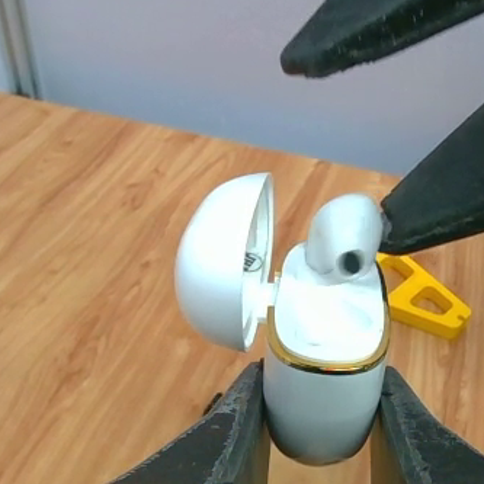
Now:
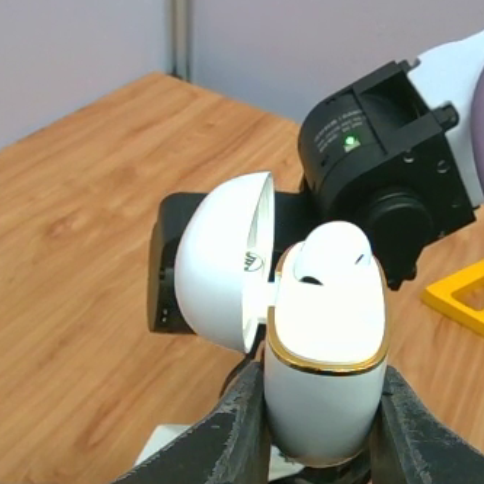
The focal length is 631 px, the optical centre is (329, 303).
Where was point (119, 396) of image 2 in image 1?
[1, 466]
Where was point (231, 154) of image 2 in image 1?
[96, 171]
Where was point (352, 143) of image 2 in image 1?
moved
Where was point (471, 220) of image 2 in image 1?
moved
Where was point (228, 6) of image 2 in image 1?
[66, 10]
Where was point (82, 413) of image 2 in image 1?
out of view
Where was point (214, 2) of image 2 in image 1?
[48, 7]
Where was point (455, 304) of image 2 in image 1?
hidden
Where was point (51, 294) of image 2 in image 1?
out of view
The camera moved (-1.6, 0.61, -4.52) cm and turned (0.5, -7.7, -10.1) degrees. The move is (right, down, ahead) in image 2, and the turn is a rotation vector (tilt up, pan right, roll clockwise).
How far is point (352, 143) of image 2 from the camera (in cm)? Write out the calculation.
Match in image 1: it moved, so can't triangulate
Estimated depth ≈ 27.6 cm
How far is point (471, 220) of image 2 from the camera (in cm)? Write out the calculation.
Match in image 1: it moved, so can't triangulate
Estimated depth ≈ 29.4 cm
